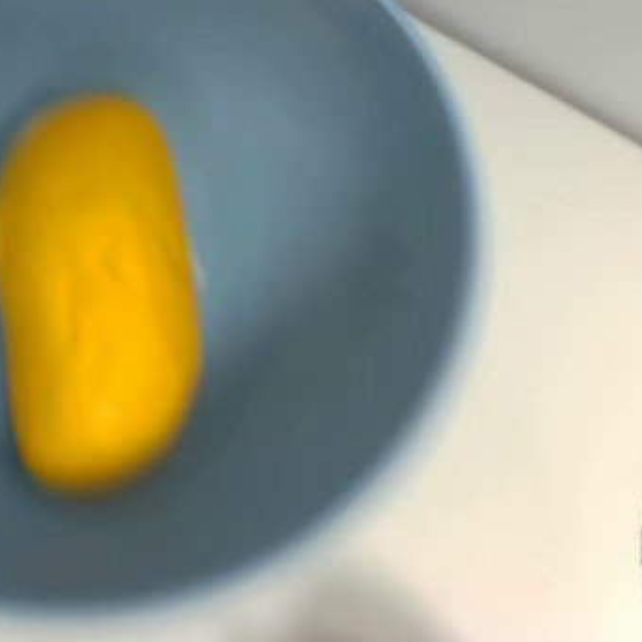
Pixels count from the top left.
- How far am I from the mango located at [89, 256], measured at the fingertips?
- ~0.199 metres.
